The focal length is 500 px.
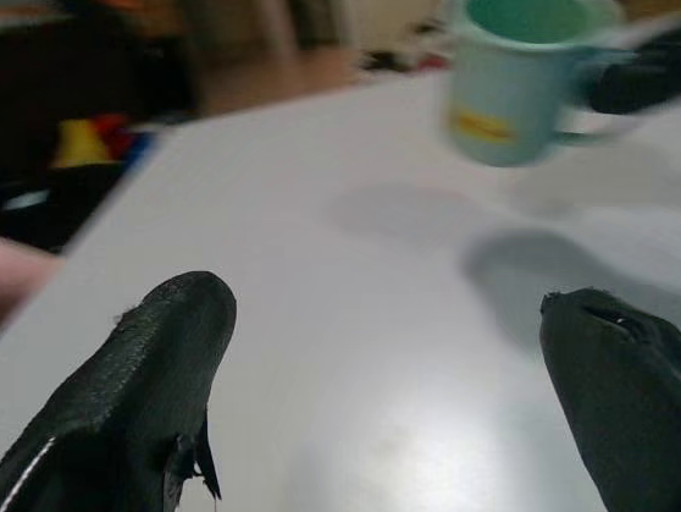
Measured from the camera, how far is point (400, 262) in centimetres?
35.1

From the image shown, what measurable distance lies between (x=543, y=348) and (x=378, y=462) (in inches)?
5.77

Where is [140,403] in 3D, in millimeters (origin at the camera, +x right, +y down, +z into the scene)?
(-26, 19, 63)

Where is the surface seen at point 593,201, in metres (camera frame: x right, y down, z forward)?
(0.181, -0.039, 0.353)

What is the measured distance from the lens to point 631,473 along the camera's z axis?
72mm

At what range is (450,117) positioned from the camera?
28.9 cm

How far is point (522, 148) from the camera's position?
277 millimetres

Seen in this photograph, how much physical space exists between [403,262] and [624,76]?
0.173m

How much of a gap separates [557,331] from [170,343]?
70mm

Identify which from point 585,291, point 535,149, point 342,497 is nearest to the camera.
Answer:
point 585,291

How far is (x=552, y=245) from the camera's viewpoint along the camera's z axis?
329 mm

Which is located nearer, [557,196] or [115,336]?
[115,336]

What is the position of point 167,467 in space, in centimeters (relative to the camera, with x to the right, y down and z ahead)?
(-2.5, 3.1, 7.1)

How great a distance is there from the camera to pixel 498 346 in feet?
0.881

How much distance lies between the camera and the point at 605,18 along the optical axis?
0.783 ft

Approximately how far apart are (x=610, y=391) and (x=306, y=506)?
17.3 cm

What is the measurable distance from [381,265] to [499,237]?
0.085 m

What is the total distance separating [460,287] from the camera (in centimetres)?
31.5

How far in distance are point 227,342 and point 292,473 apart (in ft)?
0.499

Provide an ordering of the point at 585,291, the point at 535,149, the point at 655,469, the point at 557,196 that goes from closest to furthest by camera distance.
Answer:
the point at 655,469, the point at 585,291, the point at 535,149, the point at 557,196

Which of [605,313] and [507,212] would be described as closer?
[605,313]

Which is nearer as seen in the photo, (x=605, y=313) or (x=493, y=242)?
(x=605, y=313)

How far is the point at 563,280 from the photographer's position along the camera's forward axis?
0.984ft
